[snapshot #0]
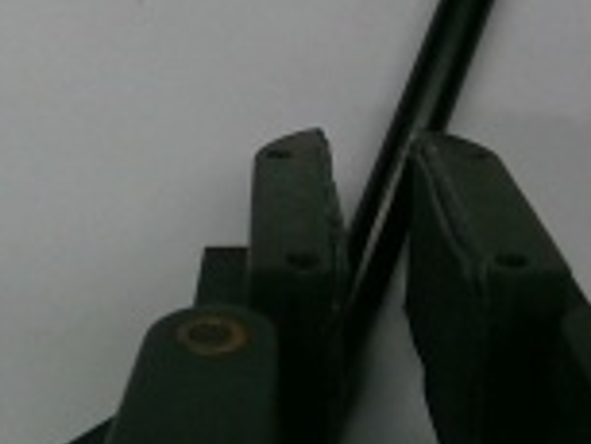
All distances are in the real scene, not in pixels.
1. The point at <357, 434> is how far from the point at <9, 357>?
46 mm
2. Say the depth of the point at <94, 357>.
111 mm
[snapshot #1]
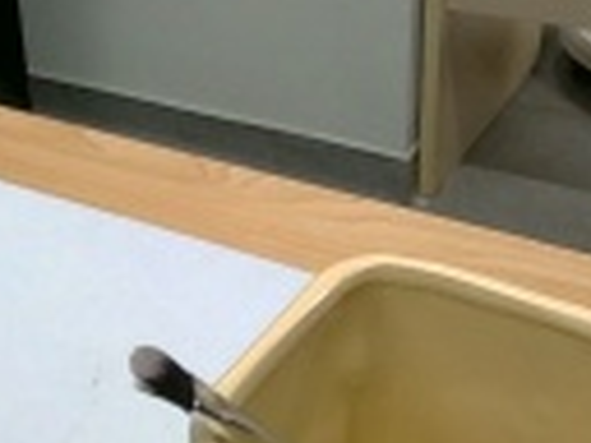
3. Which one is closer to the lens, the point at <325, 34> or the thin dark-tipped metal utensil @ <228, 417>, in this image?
the thin dark-tipped metal utensil @ <228, 417>
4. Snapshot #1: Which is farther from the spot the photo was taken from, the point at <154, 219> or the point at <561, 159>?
the point at <561, 159>
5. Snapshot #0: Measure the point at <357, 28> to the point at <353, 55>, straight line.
4 mm
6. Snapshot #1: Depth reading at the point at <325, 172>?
1695 mm
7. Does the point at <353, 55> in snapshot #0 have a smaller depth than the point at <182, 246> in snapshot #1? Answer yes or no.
yes
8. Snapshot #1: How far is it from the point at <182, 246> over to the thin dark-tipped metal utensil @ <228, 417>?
253 mm
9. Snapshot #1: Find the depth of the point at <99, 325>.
393 mm
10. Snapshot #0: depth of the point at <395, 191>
96 mm
